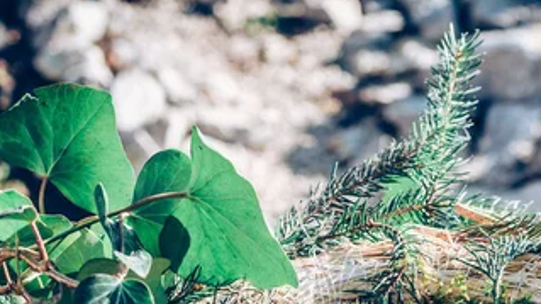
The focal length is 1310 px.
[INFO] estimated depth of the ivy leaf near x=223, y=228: 24 inches
